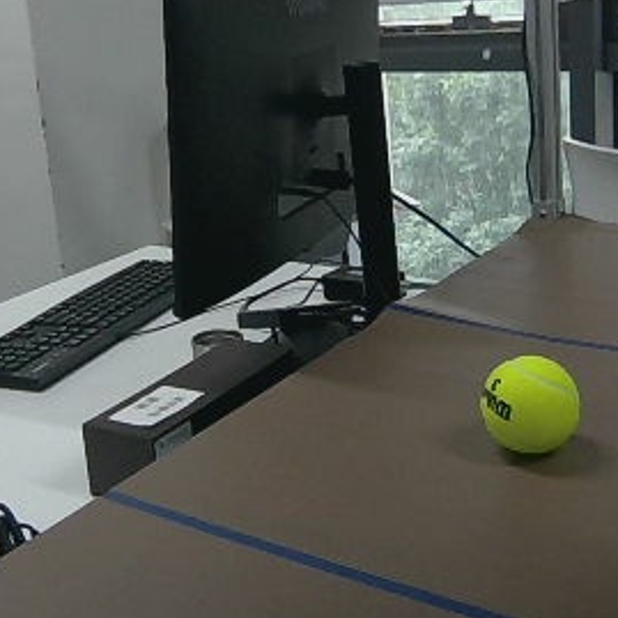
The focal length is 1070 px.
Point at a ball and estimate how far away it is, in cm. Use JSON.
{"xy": [529, 394], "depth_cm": 72.6}
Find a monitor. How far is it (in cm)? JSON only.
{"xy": [274, 99], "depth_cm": 110.1}
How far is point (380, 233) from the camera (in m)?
1.16
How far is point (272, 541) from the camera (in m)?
0.66
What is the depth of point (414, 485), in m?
0.71
